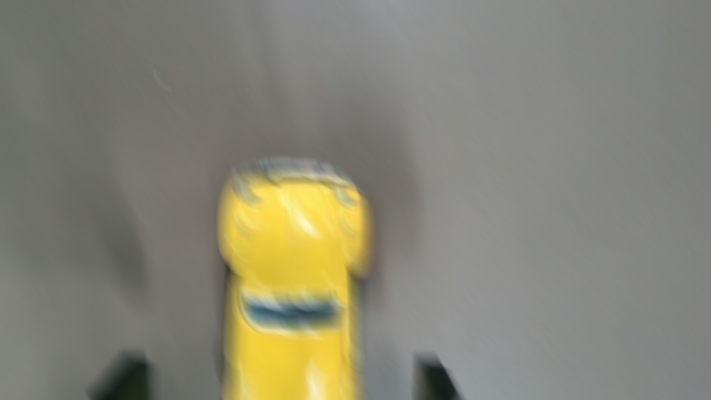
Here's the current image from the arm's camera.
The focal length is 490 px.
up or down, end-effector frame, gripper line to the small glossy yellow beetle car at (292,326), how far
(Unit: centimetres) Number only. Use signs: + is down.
-2.2
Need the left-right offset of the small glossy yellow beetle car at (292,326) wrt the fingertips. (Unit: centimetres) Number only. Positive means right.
0.2
